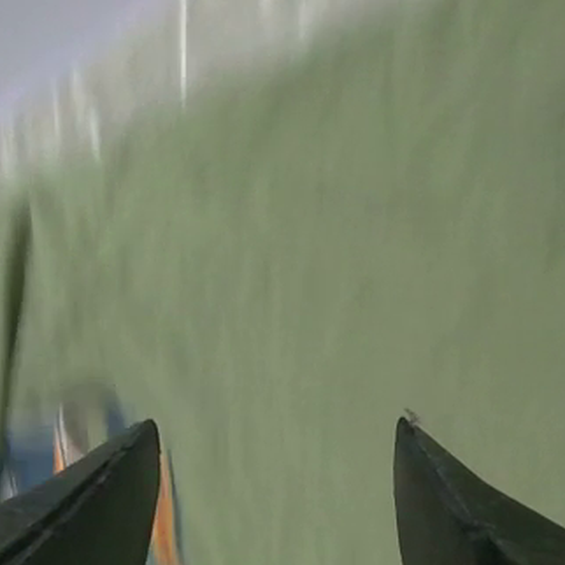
How far forward is the cloth at (372, 230), measured from the fingertips along where the gripper points? Reply in plain English.
Approx. 158 millimeters.
gripper to the cloth at (372, 230): go left or go right? Reply in plain English.
I'd say right.
